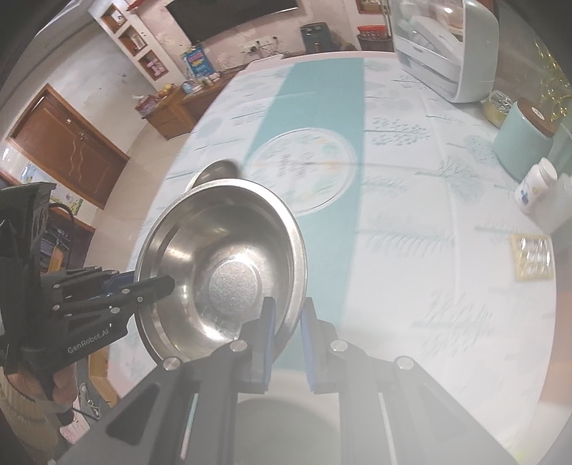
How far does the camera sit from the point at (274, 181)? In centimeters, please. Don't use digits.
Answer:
Thirty-seven centimetres
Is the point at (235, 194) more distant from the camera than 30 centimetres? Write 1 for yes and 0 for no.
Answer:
0
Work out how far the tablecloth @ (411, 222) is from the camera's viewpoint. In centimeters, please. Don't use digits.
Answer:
Twenty-seven centimetres
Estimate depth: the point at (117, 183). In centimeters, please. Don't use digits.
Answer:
Two hundred thirty-nine centimetres
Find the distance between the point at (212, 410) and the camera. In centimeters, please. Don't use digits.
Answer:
Five centimetres
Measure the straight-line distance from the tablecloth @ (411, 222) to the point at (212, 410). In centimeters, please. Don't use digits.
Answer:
Thirty centimetres
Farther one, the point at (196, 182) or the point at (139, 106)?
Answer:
The point at (139, 106)
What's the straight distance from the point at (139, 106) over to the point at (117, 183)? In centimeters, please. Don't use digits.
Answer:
One hundred thirty-six centimetres
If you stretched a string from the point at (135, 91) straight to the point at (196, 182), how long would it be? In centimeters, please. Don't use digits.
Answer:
Three hundred seventy-seven centimetres
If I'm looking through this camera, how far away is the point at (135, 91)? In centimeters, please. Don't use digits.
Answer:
Two hundred twenty-one centimetres
